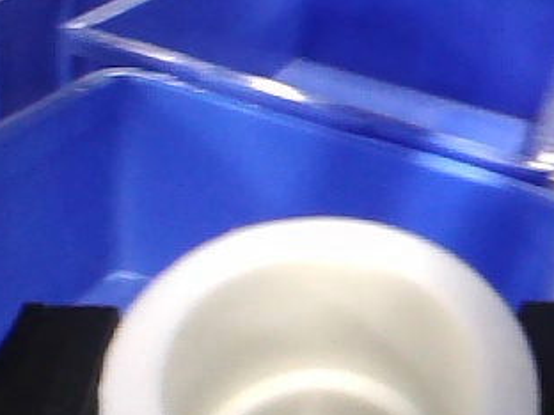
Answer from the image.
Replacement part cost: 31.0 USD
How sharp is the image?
Blurry and grainy
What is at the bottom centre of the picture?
A round, white, cup-like object
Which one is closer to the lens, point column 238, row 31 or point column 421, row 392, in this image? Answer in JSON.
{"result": "point column 421, row 392"}
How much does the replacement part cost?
The replacement part costs 31.0 USD.
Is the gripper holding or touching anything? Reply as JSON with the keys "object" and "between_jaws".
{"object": "round white hollow item", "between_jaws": true}
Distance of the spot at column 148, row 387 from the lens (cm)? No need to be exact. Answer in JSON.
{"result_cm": 10}
